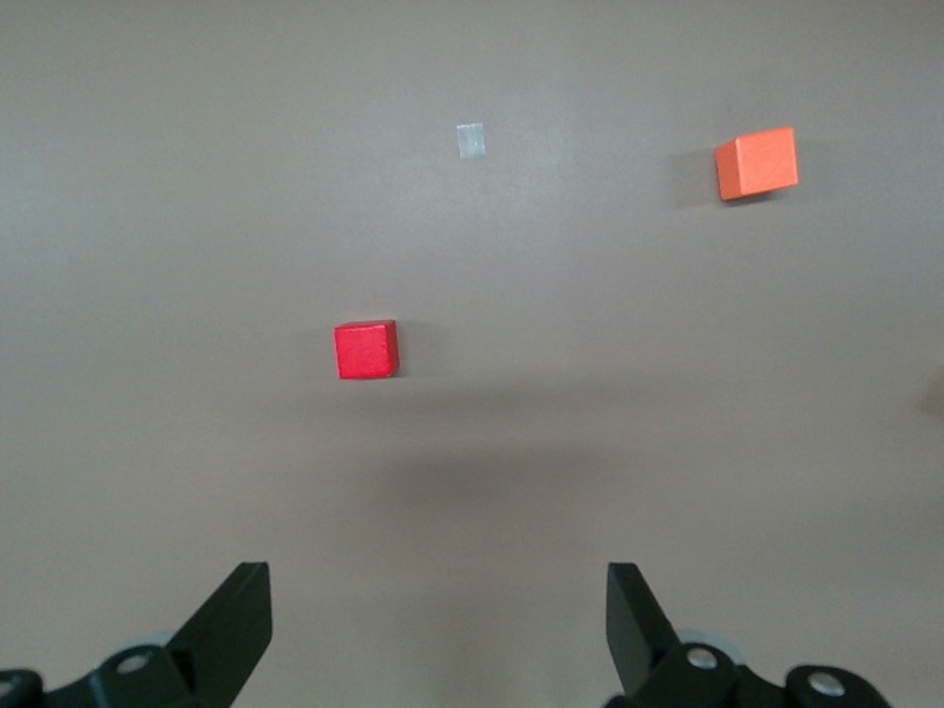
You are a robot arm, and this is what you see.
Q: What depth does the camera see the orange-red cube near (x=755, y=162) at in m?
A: 0.493
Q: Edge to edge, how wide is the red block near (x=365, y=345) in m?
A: 0.055
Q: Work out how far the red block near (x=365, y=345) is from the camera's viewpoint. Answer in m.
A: 0.513
